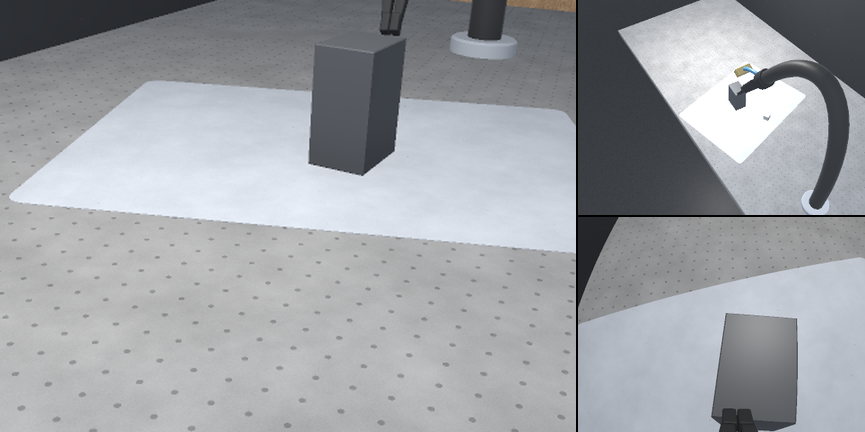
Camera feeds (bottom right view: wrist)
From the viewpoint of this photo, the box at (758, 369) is 13 cm away.
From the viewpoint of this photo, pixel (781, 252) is 31 cm away.
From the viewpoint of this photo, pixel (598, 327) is 28 cm away.
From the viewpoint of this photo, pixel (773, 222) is 35 cm away.
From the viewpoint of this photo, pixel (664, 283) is 30 cm away.
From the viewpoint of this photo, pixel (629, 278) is 31 cm away.
